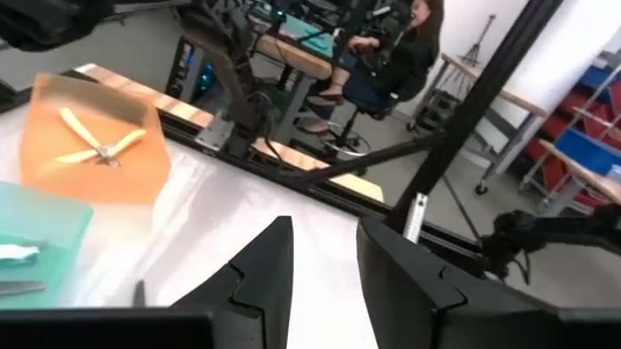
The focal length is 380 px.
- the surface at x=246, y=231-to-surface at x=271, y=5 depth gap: 1.46 meters
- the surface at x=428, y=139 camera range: 0.71 meters
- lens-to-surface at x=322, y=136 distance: 2.85 meters
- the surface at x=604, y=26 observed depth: 3.61 meters
